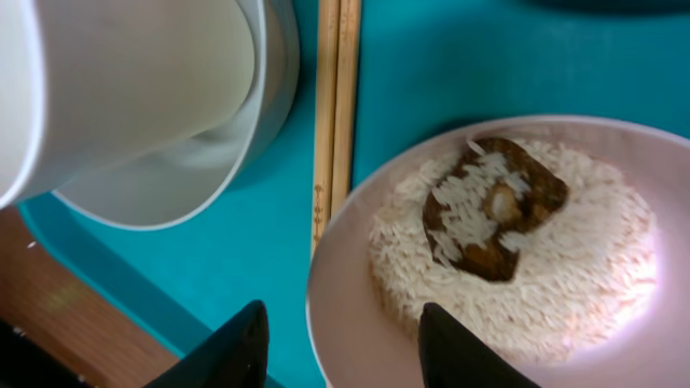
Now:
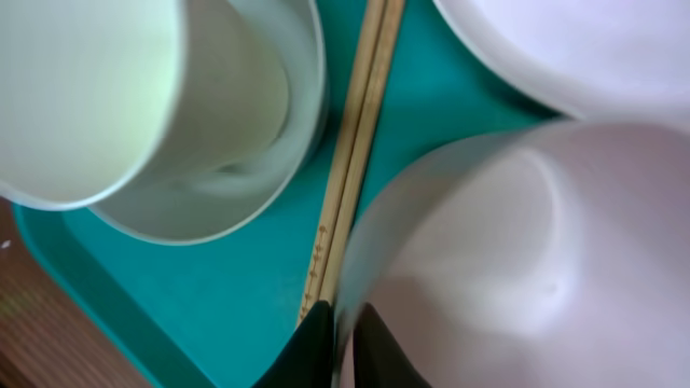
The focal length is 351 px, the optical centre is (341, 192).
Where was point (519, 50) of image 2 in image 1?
out of view
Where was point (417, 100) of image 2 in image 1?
[401, 21]
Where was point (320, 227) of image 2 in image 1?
[316, 187]
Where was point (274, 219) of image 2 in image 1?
[267, 185]
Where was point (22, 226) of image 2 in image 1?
[34, 227]
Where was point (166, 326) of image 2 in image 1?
[188, 304]
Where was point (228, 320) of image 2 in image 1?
[243, 293]
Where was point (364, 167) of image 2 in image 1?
[352, 113]
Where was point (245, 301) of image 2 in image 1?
[256, 272]
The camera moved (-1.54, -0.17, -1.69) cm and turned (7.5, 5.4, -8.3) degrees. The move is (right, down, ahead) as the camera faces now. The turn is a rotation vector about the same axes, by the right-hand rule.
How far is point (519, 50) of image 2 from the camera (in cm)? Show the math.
In image 1: out of view, so can't triangulate
Depth by eye ≈ 12.4 cm
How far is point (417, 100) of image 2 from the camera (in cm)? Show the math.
In image 1: (401, 21)
Lens distortion: small
With the camera's turn undone = (401, 21) rotated by (-7.5, -5.4, 8.3) degrees = (385, 84)
Parallax in x = 385 − 417 = -32 px
Pixels from centre = 385 − 341 = 44 px
Depth = (focal length × move right − pixels from centre × move ahead) ÷ parallax = (351 × (-1.54) − 44 × (-1.69)) ÷ (-32) = (-540.54 − (-74.36)) ÷ (-32) = -466.18 ÷ (-32) = 14.6 cm
